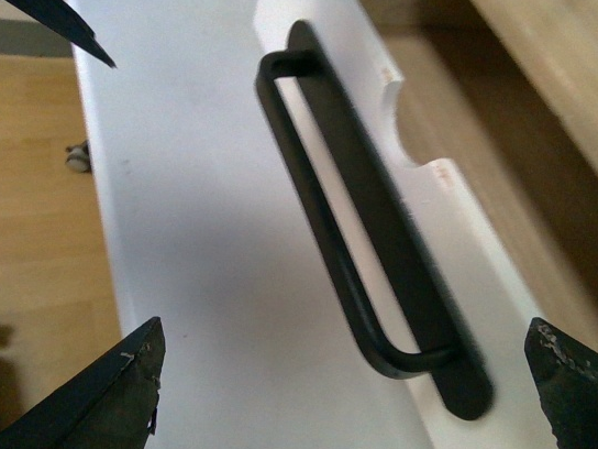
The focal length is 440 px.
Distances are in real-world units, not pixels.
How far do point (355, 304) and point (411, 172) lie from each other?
0.183 ft

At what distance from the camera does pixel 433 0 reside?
1.058 feet

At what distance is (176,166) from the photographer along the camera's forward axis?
0.367m

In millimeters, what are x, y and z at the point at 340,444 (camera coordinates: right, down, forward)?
(27, 146, 286)

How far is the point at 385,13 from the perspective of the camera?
31.9cm

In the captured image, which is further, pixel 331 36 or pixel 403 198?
pixel 331 36

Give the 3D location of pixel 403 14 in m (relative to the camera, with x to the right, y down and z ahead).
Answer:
(0.078, -0.156, 0.325)

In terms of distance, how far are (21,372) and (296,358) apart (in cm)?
86.3

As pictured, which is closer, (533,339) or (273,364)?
(533,339)

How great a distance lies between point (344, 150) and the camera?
0.660 ft

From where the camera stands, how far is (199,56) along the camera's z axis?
44.6cm

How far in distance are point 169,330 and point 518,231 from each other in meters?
0.230

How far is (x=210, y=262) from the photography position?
330 mm

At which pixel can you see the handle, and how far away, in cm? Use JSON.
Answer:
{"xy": [362, 217], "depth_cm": 19.4}

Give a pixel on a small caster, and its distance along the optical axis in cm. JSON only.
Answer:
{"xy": [79, 159], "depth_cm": 120.8}

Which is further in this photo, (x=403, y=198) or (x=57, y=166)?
(x=57, y=166)

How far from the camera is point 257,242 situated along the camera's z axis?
351 millimetres

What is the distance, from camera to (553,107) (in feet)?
0.648

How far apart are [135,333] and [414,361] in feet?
0.326
